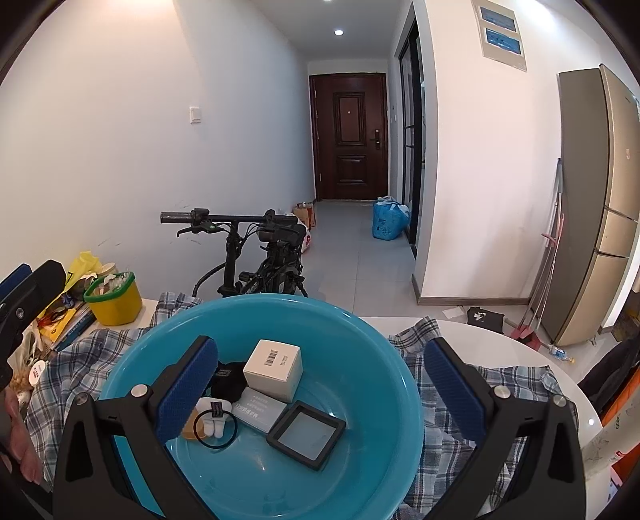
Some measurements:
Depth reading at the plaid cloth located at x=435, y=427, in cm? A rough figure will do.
~22 centimeters
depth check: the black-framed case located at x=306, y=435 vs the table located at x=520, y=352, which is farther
the table
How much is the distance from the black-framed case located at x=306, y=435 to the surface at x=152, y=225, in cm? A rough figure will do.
~101 centimeters
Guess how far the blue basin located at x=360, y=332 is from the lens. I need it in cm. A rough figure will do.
~28 centimeters
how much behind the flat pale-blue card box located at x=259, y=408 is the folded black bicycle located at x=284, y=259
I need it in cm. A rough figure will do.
~105 centimeters
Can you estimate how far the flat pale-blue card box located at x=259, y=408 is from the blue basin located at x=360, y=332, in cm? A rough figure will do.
~16 centimeters
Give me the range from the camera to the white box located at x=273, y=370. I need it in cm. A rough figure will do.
~27 centimeters
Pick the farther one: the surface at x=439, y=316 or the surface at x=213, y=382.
the surface at x=439, y=316
